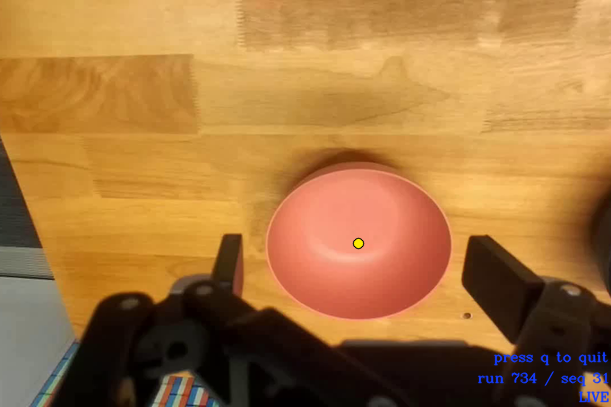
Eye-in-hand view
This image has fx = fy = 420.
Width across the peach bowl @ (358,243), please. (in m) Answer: Roughly 0.171 meters.
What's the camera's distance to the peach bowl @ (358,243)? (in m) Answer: It's about 0.456 meters away.
